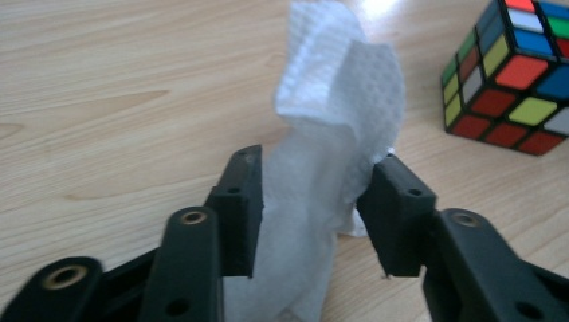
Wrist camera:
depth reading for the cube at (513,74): 13 cm.
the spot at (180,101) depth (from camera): 17 cm.
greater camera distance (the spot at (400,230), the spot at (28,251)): The spot at (28,251).
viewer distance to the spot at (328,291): 12 cm.
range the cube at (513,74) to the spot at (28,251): 22 cm.
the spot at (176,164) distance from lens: 14 cm.
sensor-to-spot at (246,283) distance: 10 cm.
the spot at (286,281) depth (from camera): 10 cm.
